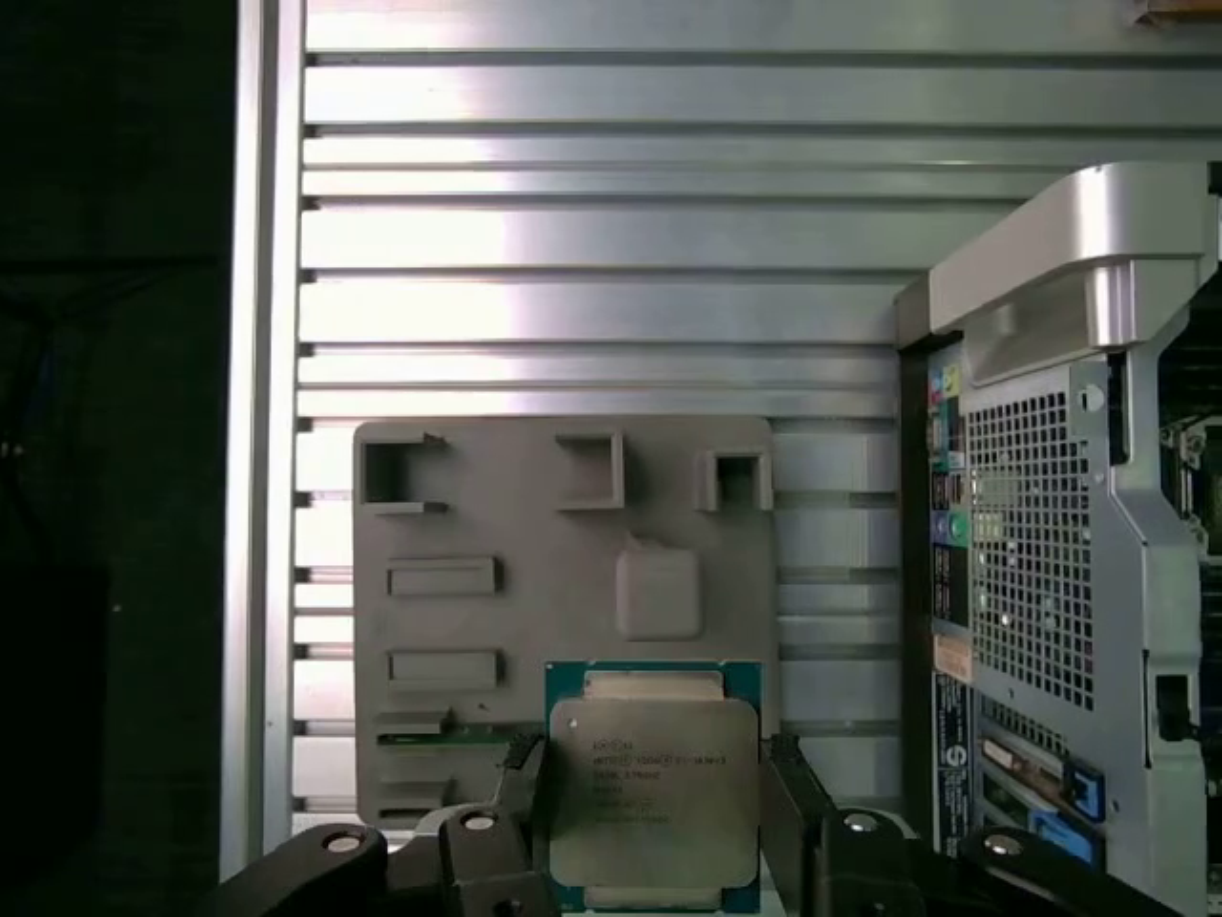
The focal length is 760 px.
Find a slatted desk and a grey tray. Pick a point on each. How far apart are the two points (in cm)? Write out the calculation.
Slatted desk: at (573, 247), depth ≈ 40.3 cm
Grey tray: at (476, 574), depth ≈ 37.9 cm
Difference across the image ≈ 17.7 cm
Depth difference = 40.3 - 37.9 = 2.4 cm
Total distance = √(difference across the image² + depth difference²) = √(17.7² + 2.4²) = 17.9 cm
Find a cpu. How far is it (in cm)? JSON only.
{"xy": [653, 786], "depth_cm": 15.2}
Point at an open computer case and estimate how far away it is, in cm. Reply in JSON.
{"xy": [1072, 574], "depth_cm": 26.2}
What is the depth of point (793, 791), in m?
0.13
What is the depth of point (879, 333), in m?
0.40
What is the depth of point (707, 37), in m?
0.41
